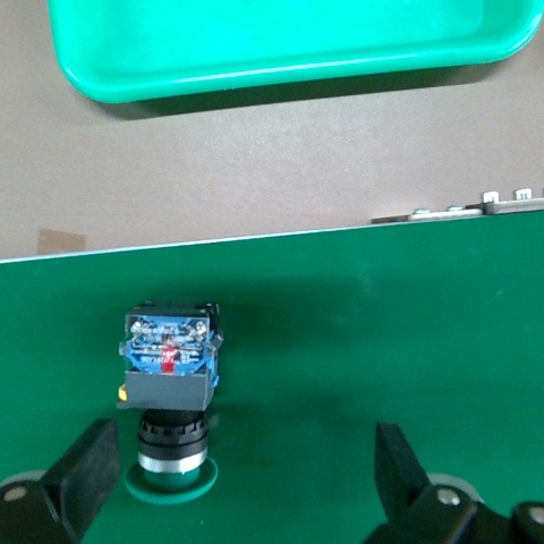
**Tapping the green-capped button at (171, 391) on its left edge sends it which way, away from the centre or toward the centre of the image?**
Toward the centre

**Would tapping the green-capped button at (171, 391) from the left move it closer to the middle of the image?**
Yes

